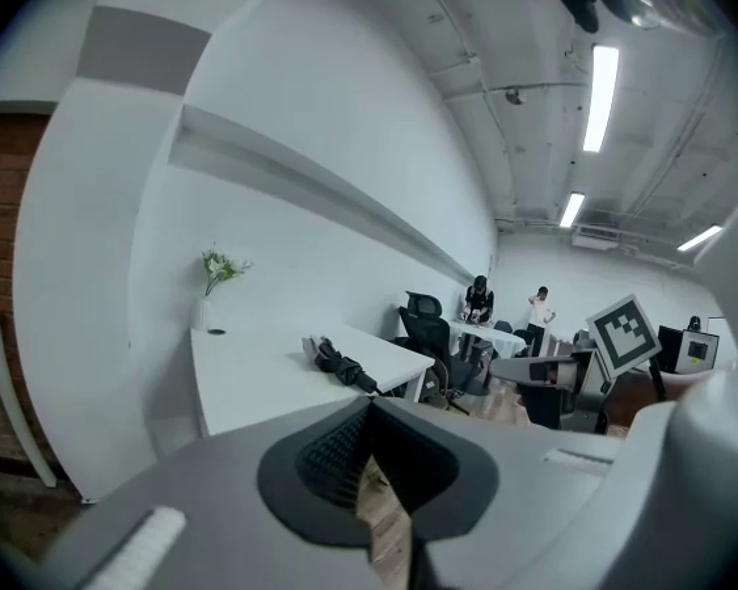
Assess if point 258,214 is at a larger distance from the camera than point 388,249. Return a boolean.

False

What's the depth of point 417,202 in this frame, in inches? A rough figure will do. Don't use digits.

Fifty-one inches

What distance is point 240,397 from the camera at, in inches? A rough figure will do. Don't use digits.

Thirteen inches

